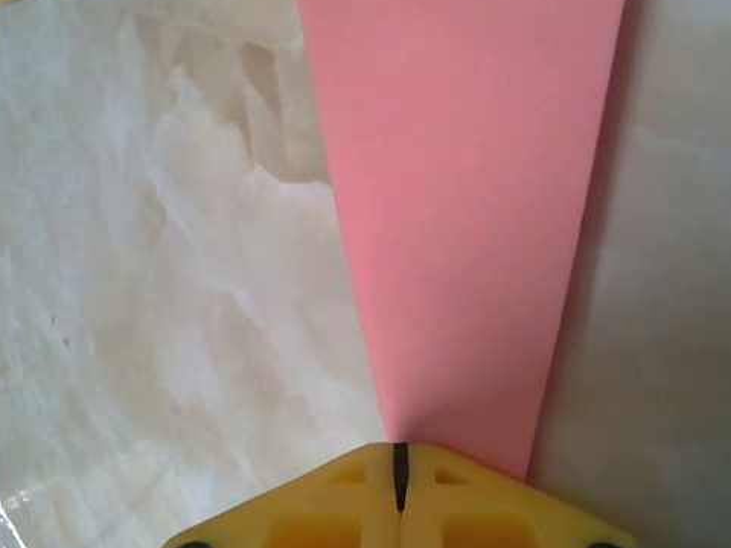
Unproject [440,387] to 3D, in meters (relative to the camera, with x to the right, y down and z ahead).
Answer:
(0.011, 0.017, 0.089)

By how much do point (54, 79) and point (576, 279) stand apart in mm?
146

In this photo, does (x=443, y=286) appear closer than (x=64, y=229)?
Yes

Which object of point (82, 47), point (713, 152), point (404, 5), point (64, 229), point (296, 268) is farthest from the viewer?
point (64, 229)

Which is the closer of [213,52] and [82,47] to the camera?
[213,52]

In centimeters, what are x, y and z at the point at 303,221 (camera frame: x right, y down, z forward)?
(-1.0, -0.9, 10.3)

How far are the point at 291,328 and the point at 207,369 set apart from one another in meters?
0.032

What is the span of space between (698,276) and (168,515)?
14.6 centimetres

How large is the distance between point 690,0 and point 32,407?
0.230 meters

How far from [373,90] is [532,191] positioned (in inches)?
1.14

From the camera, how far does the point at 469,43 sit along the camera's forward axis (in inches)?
2.92

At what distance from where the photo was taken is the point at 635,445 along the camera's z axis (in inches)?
2.79

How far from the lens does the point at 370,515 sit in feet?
0.232

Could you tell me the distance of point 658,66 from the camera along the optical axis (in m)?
0.061

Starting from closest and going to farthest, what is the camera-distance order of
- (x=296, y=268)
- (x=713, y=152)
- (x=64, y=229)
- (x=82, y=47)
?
(x=713, y=152)
(x=296, y=268)
(x=82, y=47)
(x=64, y=229)

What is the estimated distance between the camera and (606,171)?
2.62 inches

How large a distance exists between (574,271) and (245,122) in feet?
0.214

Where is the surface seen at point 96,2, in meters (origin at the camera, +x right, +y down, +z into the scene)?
(-0.060, -0.061, 0.135)

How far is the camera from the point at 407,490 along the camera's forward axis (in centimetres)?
7.6

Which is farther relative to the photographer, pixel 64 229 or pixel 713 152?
pixel 64 229

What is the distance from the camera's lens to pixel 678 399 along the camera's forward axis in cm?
6.6

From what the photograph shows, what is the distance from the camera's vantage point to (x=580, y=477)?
0.252ft

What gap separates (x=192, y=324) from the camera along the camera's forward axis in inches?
5.27
